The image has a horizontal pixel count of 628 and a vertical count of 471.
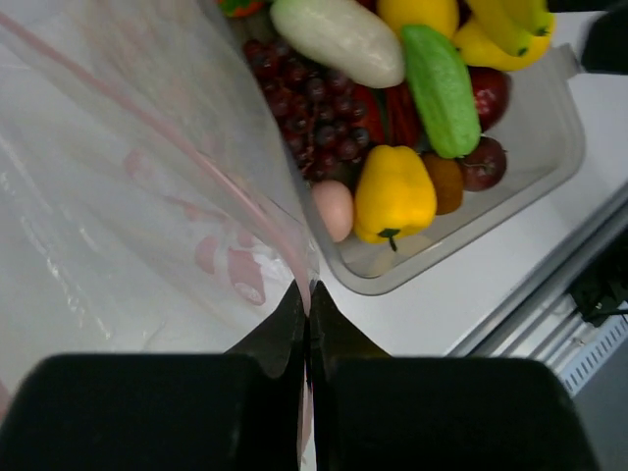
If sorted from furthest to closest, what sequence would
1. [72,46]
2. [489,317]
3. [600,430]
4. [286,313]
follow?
[600,430] → [489,317] → [72,46] → [286,313]

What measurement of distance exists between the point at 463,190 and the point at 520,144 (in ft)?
0.372

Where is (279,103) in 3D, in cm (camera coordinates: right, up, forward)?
(-2.9, 10.6, 30.0)

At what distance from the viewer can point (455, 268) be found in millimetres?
442

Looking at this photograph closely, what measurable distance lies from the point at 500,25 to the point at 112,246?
1.179ft

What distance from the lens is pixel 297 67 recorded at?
321 mm

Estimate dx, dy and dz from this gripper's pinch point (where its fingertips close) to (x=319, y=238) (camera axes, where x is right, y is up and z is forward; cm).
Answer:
(0.5, 1.9, 15.5)

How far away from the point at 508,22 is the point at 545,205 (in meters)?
0.270

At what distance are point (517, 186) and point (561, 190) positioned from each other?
15.4 cm

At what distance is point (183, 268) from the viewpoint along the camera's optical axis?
12.73 inches

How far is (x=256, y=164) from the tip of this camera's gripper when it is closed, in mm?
201

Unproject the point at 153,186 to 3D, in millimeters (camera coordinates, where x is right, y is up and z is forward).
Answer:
(-133, 43, 312)

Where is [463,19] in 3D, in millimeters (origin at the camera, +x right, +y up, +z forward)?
(135, 200, 344)

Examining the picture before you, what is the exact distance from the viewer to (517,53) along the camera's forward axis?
0.304 meters

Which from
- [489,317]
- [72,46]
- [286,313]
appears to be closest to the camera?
[286,313]

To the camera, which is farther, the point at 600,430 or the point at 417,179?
the point at 600,430

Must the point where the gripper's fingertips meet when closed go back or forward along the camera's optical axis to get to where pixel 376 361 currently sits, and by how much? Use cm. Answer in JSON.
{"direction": "back", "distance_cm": 11.6}

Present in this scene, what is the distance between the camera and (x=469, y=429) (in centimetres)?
2.9

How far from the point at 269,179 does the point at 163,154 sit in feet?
0.290

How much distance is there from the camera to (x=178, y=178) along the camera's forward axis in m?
0.316

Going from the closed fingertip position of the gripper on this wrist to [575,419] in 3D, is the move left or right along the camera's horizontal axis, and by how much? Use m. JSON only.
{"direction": "right", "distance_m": 0.023}

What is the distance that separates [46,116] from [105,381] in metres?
0.336

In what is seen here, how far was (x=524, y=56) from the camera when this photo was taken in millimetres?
343

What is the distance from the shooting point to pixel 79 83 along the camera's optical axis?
29.1 cm

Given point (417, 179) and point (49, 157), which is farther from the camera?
point (417, 179)

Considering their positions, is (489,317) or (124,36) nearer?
(124,36)

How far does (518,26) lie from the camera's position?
0.289m
